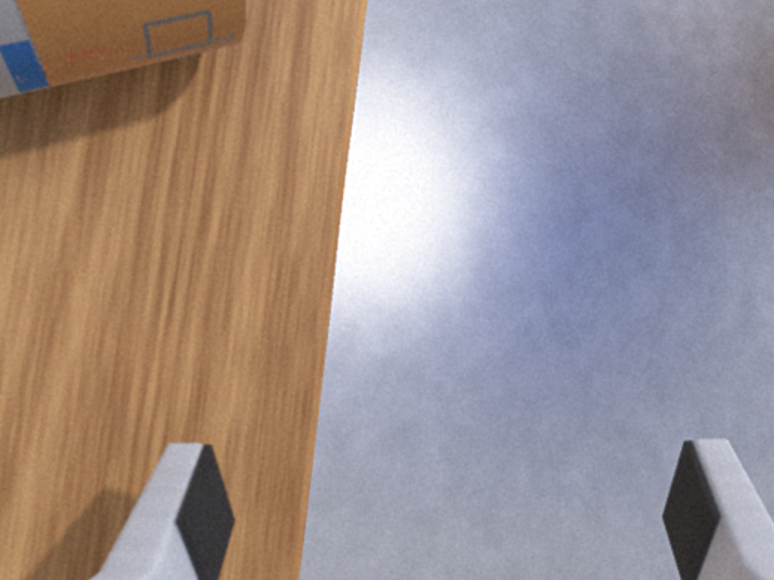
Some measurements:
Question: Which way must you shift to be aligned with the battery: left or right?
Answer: left

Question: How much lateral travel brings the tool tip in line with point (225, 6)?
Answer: 0.033 m to the left

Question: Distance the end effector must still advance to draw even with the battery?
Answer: 0.026 m

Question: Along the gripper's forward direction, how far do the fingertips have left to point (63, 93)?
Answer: 0.041 m

